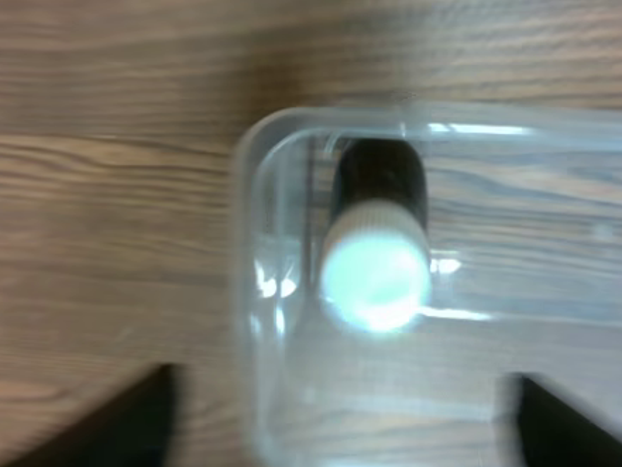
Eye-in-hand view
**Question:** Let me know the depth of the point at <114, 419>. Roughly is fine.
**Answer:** ~7 cm

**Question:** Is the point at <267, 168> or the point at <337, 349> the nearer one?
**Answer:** The point at <267, 168>

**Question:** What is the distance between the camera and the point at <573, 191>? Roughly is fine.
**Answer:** ~21 cm

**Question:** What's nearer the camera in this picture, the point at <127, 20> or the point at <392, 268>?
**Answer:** The point at <392, 268>

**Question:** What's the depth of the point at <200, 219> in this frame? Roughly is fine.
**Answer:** ~24 cm

